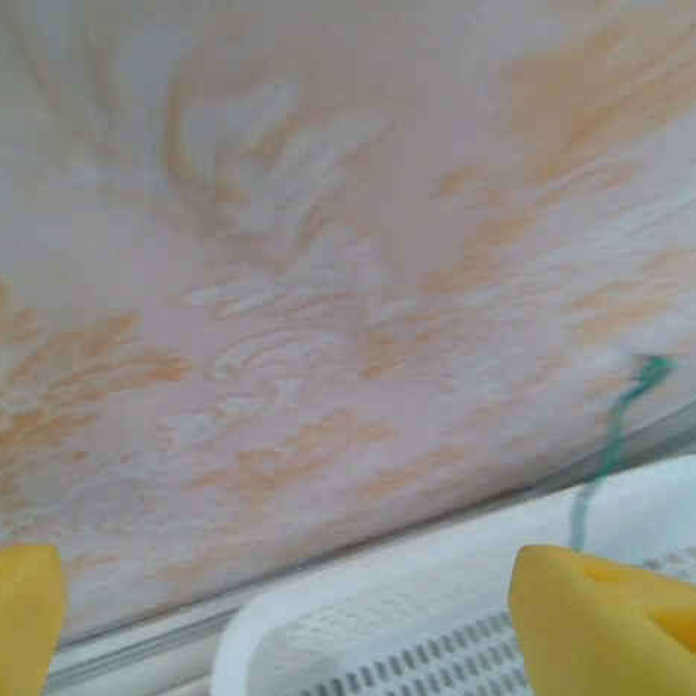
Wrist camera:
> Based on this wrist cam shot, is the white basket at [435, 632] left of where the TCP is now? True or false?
False
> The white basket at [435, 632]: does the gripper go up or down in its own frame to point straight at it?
Down
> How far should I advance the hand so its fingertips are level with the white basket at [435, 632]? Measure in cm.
17.6 cm
